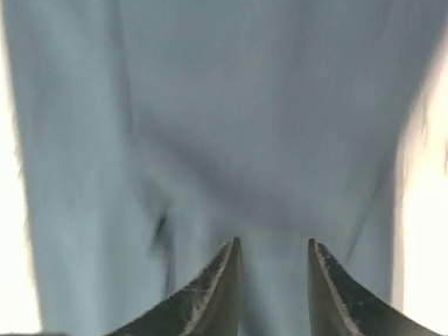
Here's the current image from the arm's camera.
Prompt: How far is the blue-grey cloth located at (219, 67) beyond where the jaws currently end, along the gripper axis, in centimetres? Return JSON.
Response: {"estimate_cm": 10}

Prompt: The gripper must shift which way to line up with the blue-grey cloth located at (219, 67), left or right? Return JSON.
Response: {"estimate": "left"}

